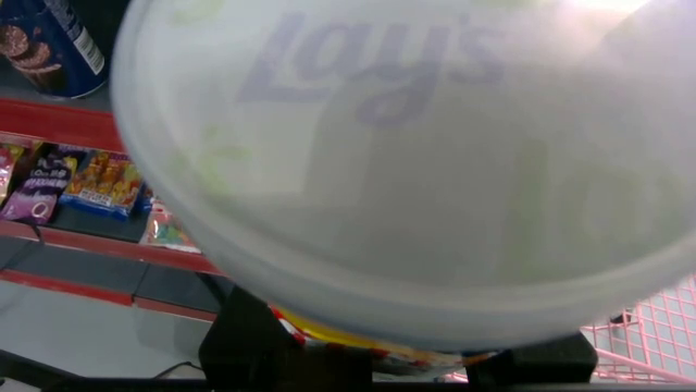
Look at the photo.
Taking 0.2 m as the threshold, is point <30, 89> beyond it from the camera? yes
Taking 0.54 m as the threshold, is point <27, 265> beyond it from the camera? yes
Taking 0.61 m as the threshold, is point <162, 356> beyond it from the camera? yes
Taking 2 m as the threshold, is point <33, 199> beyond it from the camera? no
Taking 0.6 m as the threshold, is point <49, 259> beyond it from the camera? yes
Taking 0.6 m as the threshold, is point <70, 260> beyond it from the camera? yes
